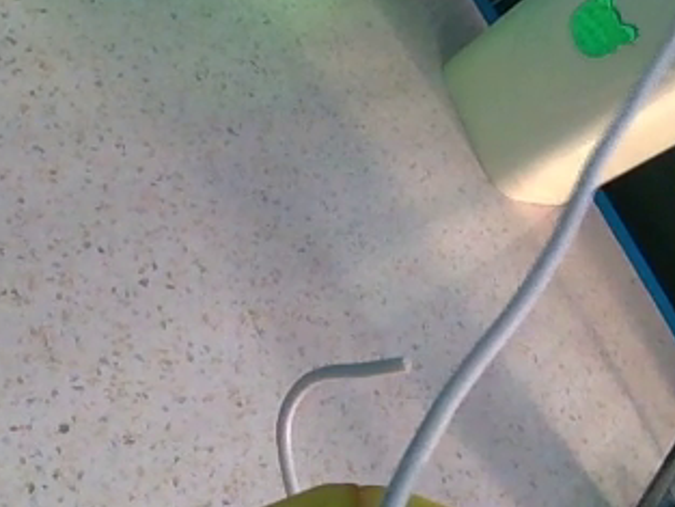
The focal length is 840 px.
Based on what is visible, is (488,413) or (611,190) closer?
(488,413)

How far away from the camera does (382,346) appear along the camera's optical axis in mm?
417

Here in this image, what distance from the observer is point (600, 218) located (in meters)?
0.703

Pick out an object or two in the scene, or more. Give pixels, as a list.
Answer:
- cable (587,190)
- beige knife block (626,76)

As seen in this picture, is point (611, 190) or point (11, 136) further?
point (611, 190)

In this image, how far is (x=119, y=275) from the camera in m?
0.323

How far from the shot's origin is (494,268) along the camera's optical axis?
0.535 metres

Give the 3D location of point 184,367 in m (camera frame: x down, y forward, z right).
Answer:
(0.043, 0.324, -0.059)

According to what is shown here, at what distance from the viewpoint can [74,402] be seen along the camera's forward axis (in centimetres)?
28.5

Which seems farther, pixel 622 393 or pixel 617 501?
pixel 622 393

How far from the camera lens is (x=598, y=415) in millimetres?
542

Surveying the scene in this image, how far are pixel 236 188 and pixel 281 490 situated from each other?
140mm

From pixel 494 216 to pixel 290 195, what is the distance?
19.7 centimetres

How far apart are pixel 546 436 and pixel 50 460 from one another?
0.997 feet

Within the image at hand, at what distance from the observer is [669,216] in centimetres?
73.8

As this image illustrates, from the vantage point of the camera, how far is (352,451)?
0.369 m

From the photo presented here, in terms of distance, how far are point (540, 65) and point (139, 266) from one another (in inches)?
13.24

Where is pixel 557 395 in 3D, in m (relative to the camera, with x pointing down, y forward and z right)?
(0.087, 0.515, 0.135)
